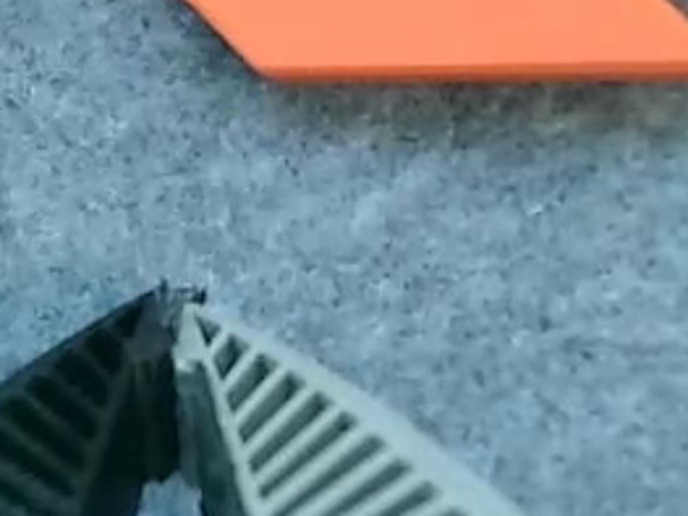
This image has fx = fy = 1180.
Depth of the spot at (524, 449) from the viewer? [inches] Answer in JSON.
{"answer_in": 5.2}
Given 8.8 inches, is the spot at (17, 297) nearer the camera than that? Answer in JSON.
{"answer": true}
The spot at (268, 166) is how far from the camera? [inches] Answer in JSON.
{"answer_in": 5.3}
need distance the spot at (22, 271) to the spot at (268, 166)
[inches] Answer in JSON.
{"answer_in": 1.3}
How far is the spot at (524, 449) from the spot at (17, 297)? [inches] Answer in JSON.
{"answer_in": 2.4}
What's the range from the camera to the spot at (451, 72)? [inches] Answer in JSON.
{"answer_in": 4.9}
